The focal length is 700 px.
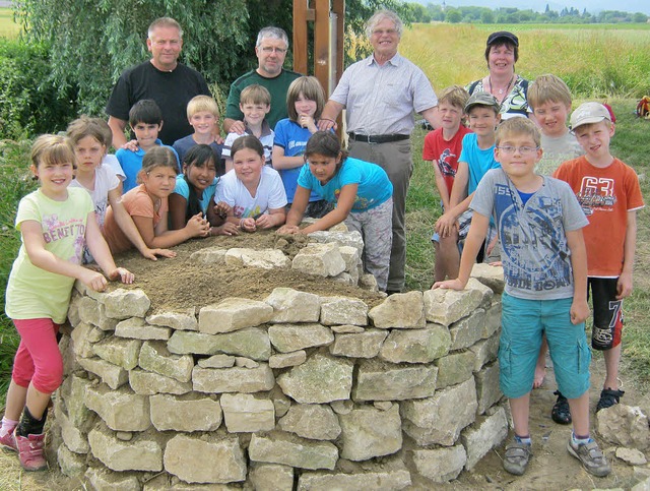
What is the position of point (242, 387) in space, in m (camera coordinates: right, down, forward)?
(-0.39, 0.67, 3.31)

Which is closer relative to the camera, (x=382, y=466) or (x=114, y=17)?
(x=382, y=466)

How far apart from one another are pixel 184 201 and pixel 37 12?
5.81 meters

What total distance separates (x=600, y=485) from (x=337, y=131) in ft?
15.0

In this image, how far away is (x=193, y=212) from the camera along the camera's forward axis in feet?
14.3

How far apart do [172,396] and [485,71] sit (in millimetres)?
15932

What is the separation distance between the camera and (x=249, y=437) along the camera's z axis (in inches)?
134

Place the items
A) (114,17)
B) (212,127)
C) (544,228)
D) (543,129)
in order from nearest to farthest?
(544,228)
(543,129)
(212,127)
(114,17)

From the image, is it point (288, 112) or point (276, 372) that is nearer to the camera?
point (276, 372)

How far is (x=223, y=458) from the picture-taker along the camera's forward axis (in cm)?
334

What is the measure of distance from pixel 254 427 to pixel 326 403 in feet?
1.19

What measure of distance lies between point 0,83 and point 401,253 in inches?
256

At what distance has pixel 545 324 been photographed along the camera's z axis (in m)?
3.46

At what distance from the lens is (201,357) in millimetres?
3391

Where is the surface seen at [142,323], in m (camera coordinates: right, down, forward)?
(-0.88, 0.38, 3.40)

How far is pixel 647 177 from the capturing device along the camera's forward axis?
880 cm

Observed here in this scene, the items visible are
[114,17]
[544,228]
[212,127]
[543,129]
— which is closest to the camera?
[544,228]

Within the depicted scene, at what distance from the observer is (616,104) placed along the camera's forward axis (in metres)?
13.0

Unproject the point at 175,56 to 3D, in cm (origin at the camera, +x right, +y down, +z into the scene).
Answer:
(-106, -134, 499)

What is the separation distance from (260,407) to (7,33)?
12.9 metres

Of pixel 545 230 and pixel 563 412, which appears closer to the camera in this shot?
pixel 545 230

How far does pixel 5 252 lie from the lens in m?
4.69

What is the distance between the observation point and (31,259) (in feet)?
11.2
